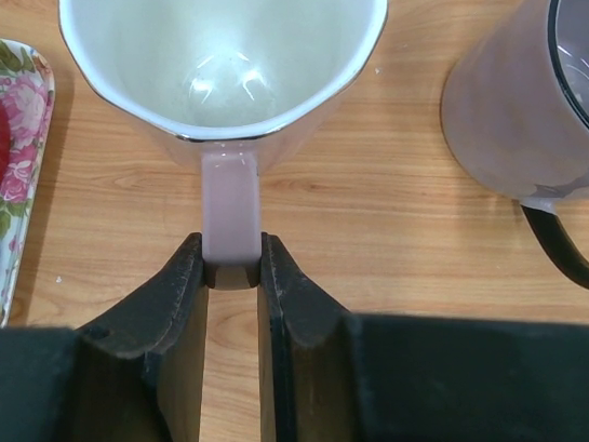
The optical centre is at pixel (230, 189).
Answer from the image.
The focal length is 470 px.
**Report the 3D vector pointing from the gripper's fingertips to the pale pink mug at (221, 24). Axes: x forward, y right, z up. Units: cm.**
(2.3, 0.2, 8.0)

